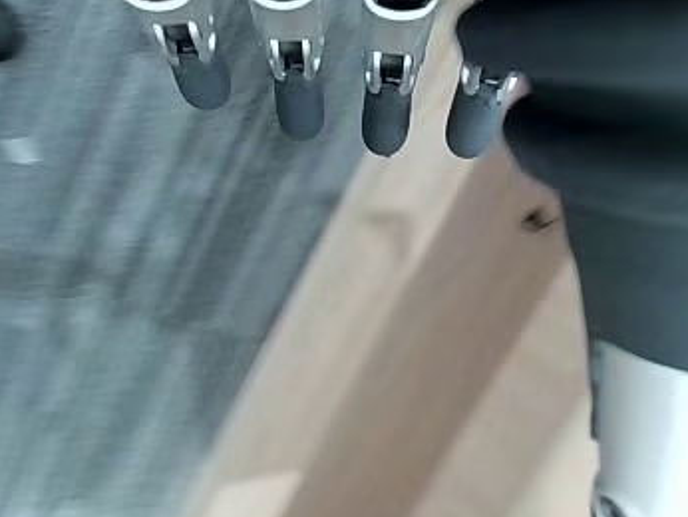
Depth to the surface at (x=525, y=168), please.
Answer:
0.068 meters
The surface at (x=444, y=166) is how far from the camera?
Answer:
0.752 meters
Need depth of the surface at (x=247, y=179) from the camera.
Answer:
0.723 meters
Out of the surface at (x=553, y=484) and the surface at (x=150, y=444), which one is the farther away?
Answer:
the surface at (x=150, y=444)
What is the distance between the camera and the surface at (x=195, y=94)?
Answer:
0.179 meters
